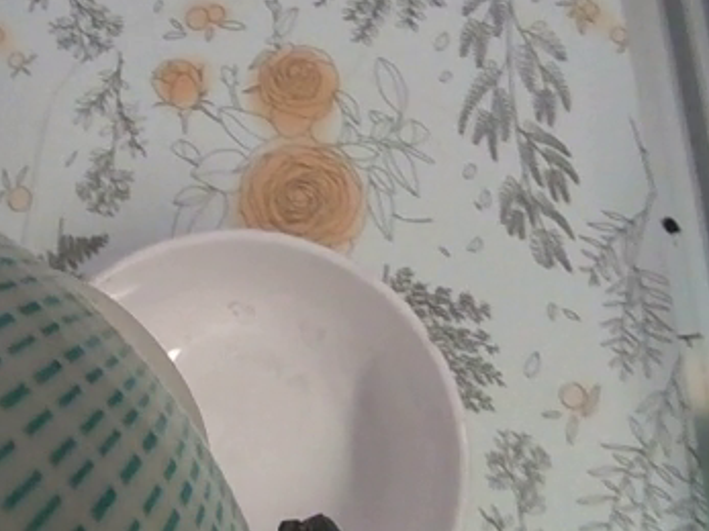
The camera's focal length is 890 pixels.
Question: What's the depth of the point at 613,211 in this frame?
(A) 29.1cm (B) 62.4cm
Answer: A

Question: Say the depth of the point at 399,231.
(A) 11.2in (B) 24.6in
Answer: A

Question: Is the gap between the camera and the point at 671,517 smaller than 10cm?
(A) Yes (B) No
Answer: B

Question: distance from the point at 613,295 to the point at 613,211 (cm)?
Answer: 2.7cm

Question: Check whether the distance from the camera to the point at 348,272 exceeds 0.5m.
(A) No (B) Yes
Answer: A

